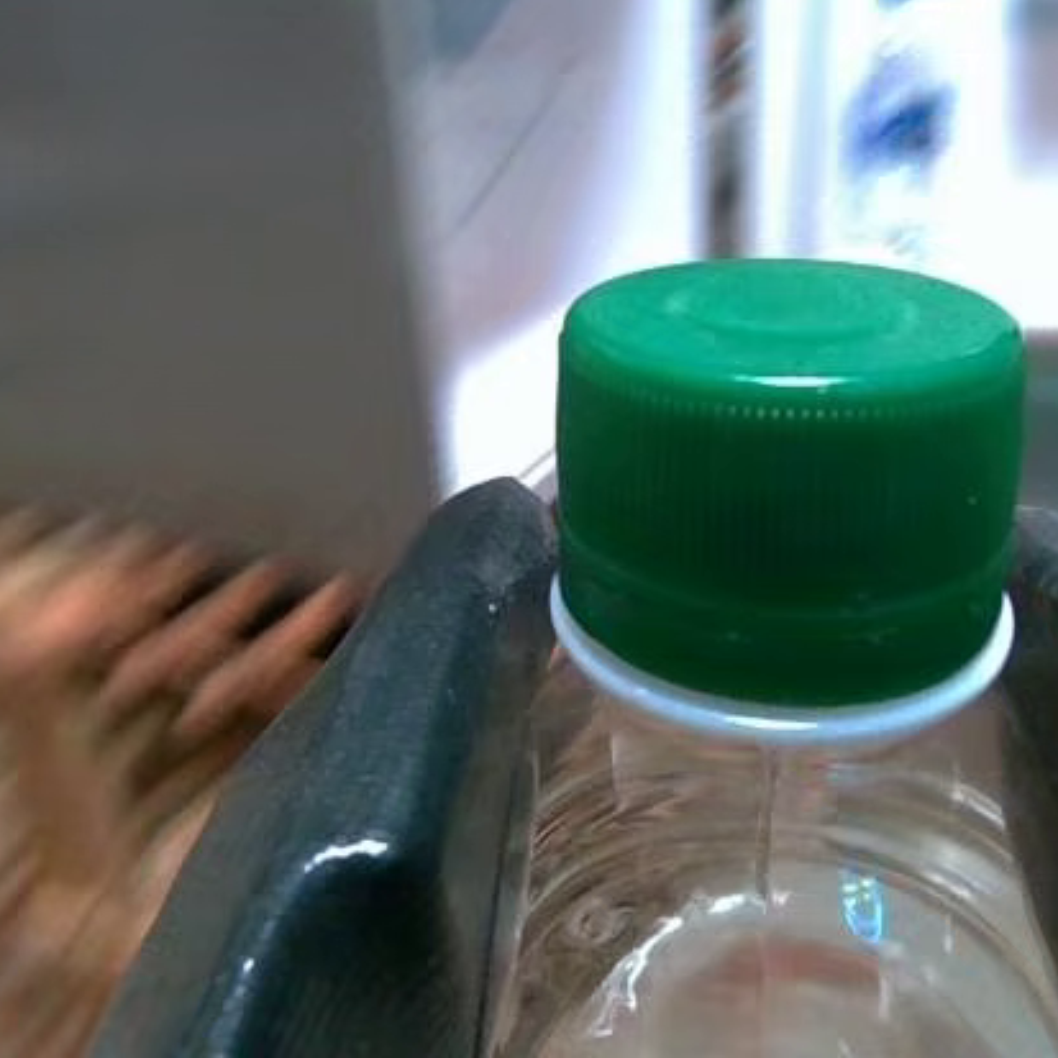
I need the width of the green cap. Tell me briefly.
Looks like 3.1 centimeters.
depth of the bottle at (772, 872)
Answer in a sentence.
The camera is 8.3 centimeters from the bottle at (772, 872).
I'd like the distance from the camera to the green cap. Answer in a sentence.
I'd estimate 6.0 centimeters.
